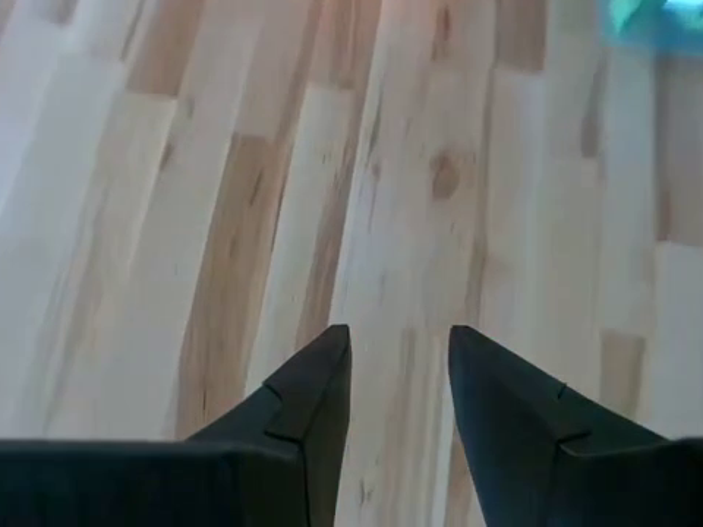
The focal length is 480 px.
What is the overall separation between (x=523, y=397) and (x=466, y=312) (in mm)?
249

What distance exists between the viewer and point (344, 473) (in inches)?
11.21

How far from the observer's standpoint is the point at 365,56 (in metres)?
0.36

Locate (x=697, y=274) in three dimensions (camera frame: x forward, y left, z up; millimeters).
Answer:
(327, -245, -8)

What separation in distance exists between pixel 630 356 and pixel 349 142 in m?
0.24

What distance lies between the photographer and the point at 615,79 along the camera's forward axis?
363 millimetres

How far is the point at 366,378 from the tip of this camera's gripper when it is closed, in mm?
197

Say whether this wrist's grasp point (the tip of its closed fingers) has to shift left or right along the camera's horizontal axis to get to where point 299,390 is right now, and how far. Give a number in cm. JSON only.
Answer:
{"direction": "left", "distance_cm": 2.0}

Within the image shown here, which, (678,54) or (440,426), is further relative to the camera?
(678,54)

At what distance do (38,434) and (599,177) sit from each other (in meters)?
0.41

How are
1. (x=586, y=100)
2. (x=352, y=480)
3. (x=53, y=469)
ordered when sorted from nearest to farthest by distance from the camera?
(x=53, y=469)
(x=352, y=480)
(x=586, y=100)

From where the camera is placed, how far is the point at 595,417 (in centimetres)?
6.4

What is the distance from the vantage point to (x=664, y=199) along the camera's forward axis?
340 mm

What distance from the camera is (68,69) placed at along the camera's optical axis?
34.2 cm

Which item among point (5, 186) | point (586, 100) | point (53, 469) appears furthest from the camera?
point (586, 100)

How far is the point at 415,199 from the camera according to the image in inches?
13.01

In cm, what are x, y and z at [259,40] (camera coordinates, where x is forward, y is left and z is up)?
(35.6, 6.8, 16.7)

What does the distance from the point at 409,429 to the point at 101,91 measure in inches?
12.34

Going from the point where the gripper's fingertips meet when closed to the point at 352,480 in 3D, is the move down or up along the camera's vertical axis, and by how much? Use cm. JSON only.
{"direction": "down", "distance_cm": 11.1}

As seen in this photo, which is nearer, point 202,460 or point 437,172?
point 202,460

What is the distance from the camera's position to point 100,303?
30.2cm

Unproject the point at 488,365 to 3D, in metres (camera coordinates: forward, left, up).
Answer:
(0.082, -0.024, -0.018)

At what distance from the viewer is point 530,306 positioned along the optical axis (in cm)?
31.6

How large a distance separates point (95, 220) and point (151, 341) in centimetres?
9.1

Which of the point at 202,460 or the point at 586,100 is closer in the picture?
the point at 202,460

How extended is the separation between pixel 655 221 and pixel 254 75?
31.0cm

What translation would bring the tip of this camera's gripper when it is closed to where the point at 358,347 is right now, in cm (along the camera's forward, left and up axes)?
(19.5, 0.8, -3.4)
